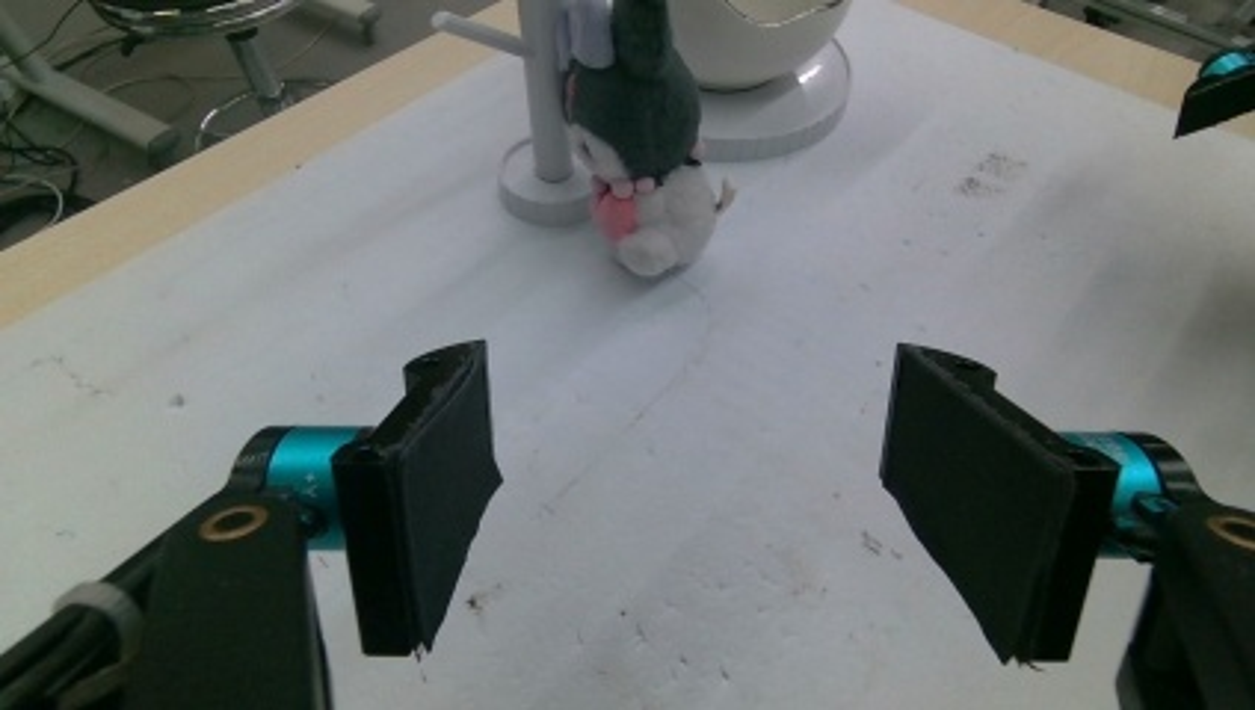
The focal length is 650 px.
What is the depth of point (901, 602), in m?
0.23
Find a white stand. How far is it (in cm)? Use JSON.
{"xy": [543, 181], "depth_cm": 32.9}
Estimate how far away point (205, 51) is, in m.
1.49
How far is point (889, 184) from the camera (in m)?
0.35
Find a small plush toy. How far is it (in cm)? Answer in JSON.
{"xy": [628, 102], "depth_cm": 24.4}
